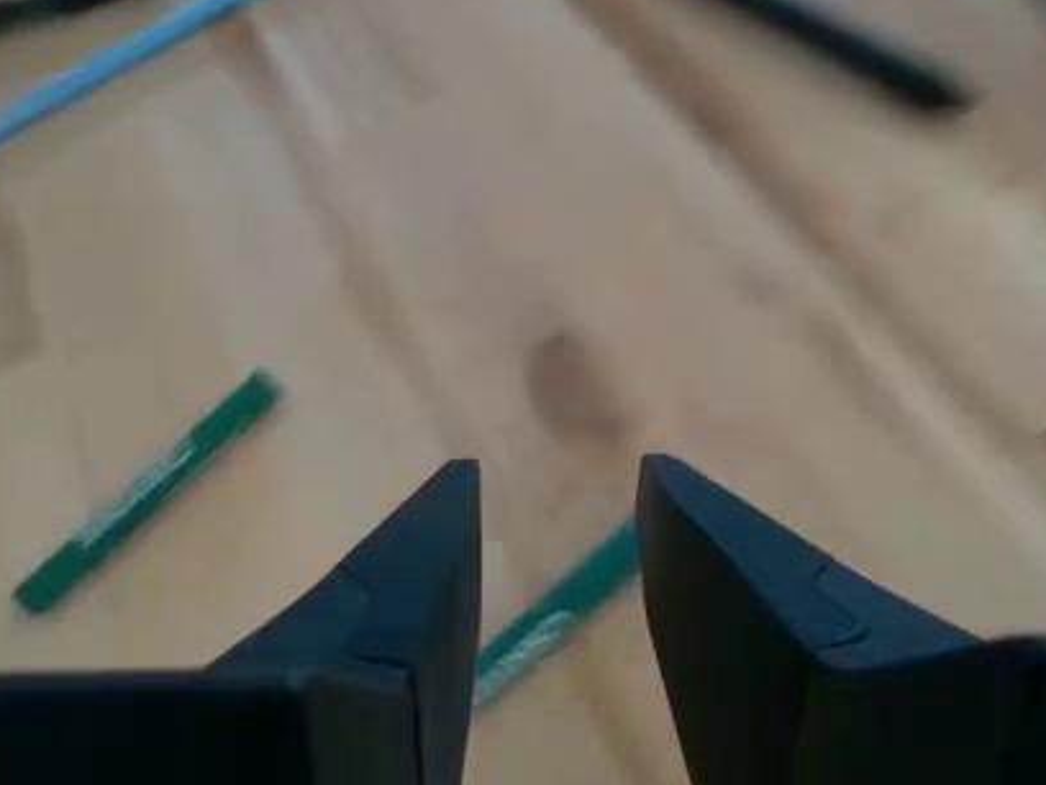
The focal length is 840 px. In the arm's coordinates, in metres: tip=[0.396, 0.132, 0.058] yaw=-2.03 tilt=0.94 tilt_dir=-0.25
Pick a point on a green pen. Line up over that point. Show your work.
Green pen: at (544, 624)
Where the gripper would land: (620, 609)
Offset right in the image ≈ -0.014 m
Offset up in the image ≈ -0.003 m
Image right, in the arm's axes = (cos(yaw), sin(yaw)) = (cos(-2.03), sin(-2.03)) = (-0.443, -0.896)
Image up, in the arm's axes = (-sin(yaw), cos(yaw)) = (0.896, -0.443)
Move = offset right · image right + offset up · image up = -0.014 · (-0.443, -0.896) + (-0.003) · (0.896, -0.443) = (0.004, 0.014) m
Target = tip + move = (0.396, 0.132) + (0.004, 0.014) = (0.400, 0.146) m
Distance to move = √(0.004² + 0.014²) = 0.015 m
Lined up to begin with (within 0.02 m)? 0.015 < 0.02, so yes
